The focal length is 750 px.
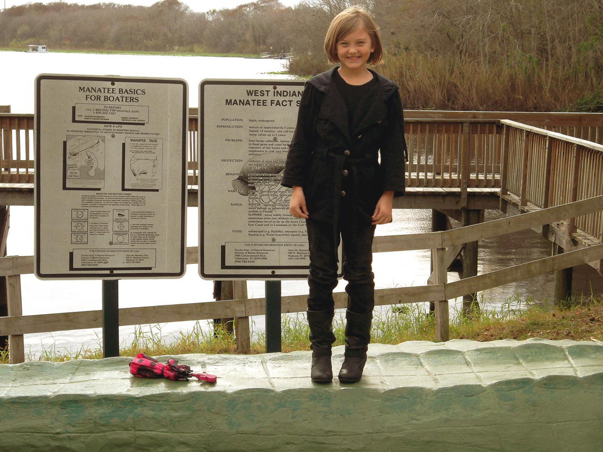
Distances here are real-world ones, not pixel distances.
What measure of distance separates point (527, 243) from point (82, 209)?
15.7 m

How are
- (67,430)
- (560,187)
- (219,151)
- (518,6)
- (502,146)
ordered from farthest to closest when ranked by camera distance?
(518,6) > (502,146) > (560,187) > (219,151) > (67,430)

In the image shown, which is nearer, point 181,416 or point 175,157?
point 181,416

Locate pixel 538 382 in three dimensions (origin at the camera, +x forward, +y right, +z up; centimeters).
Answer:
(327, 105, -69)

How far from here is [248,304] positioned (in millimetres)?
6686

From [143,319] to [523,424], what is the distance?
4.14 m

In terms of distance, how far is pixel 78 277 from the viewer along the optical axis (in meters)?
4.31

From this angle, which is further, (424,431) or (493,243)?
(493,243)

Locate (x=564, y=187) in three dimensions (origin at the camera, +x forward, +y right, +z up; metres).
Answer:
(9.84, 3.48, 0.52)

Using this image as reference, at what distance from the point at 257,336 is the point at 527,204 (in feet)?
15.0

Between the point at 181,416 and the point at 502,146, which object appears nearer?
the point at 181,416

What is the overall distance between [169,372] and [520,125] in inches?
371

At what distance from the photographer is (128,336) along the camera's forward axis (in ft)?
36.4

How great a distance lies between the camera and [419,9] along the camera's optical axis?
31.9m

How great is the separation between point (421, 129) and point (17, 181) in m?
7.28

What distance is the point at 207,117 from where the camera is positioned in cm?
429

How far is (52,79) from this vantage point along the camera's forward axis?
4203 mm

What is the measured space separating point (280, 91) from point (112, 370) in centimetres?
181

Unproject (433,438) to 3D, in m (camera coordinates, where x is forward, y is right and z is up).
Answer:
(3.14, 0.56, -0.90)

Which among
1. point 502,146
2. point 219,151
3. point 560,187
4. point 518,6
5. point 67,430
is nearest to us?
point 67,430

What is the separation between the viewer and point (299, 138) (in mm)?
3383

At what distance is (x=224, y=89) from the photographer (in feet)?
14.1

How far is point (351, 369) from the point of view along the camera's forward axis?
3367 millimetres
